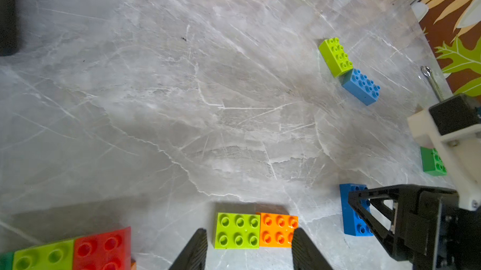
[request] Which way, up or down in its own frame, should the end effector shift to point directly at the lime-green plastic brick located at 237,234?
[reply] down
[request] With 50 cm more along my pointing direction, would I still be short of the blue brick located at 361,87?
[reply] no
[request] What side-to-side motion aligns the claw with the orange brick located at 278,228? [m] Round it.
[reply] 0.03 m right
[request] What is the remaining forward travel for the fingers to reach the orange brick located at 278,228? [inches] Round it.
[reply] ~3 in
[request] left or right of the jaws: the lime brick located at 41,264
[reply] left
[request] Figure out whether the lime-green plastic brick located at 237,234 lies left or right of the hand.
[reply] left
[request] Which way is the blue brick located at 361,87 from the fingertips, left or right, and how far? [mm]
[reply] 199 mm right
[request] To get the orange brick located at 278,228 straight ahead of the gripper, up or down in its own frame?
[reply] down
